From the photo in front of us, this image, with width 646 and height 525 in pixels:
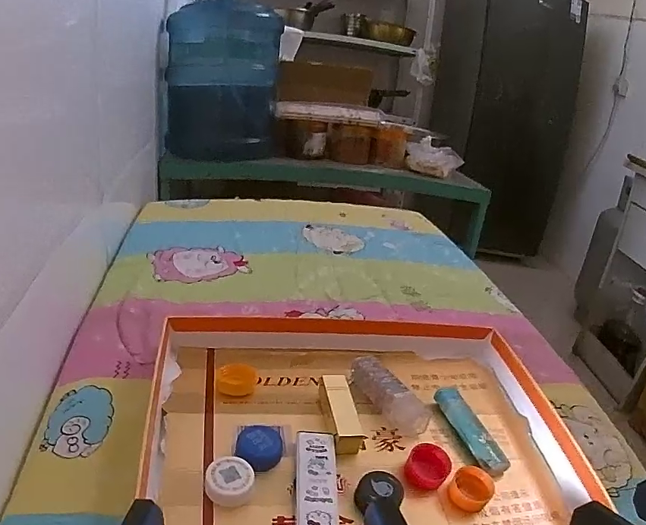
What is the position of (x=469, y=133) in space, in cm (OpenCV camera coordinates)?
(66.8, -61.8, 202.4)

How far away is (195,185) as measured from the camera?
110.2cm

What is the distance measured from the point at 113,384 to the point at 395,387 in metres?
0.216

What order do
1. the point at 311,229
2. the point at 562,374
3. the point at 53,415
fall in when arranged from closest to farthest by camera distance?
1. the point at 53,415
2. the point at 562,374
3. the point at 311,229

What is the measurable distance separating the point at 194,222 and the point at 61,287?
0.317m

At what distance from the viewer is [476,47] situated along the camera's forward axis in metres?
1.892

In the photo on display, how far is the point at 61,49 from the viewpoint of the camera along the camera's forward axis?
343 millimetres

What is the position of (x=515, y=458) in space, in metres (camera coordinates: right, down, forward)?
(0.150, 0.138, 0.310)

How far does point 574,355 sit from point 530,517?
1.523 meters

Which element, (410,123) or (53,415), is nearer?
(53,415)

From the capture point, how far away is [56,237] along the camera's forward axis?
0.360m

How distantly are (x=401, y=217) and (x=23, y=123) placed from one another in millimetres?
652

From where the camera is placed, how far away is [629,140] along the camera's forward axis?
185.2 centimetres

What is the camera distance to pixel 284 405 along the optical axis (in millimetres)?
324

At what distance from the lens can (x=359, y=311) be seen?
18.74 inches

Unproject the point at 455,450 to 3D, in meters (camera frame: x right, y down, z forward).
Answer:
(0.098, 0.130, 0.307)

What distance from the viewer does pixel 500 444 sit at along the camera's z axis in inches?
12.67

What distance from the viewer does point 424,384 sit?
378 millimetres

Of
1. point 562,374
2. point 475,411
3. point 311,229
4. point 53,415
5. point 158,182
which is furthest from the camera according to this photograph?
point 158,182

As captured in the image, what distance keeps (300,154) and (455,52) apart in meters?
1.385

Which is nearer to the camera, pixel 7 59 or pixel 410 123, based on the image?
pixel 7 59

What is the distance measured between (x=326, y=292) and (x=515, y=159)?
1.942 m

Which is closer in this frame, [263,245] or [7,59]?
[7,59]
